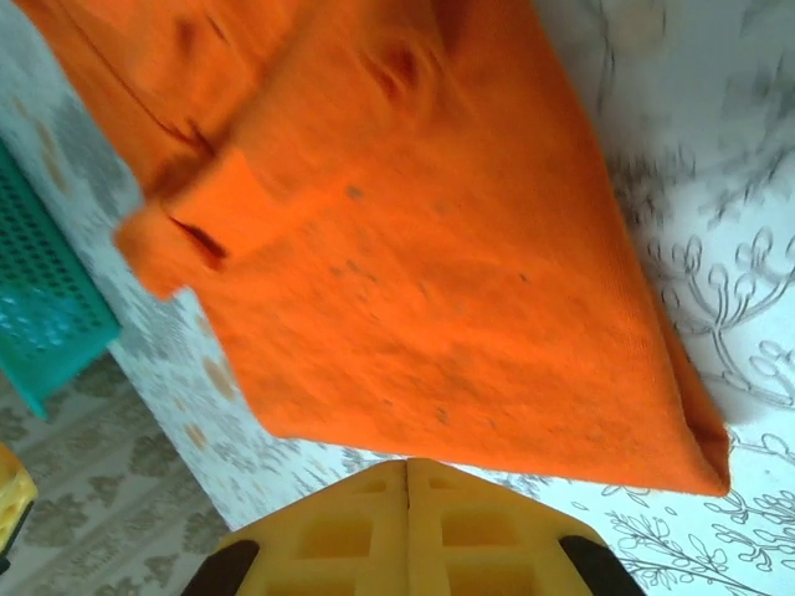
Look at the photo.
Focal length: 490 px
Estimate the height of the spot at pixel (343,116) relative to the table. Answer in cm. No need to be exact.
2 cm
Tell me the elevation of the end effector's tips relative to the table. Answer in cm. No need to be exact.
7 cm
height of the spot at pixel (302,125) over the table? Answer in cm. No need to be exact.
3 cm
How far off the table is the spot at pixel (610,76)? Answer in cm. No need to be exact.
0 cm
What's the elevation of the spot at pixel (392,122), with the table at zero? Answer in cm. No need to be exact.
2 cm
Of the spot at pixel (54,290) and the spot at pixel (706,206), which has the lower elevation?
The spot at pixel (706,206)
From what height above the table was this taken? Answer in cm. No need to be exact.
11 cm
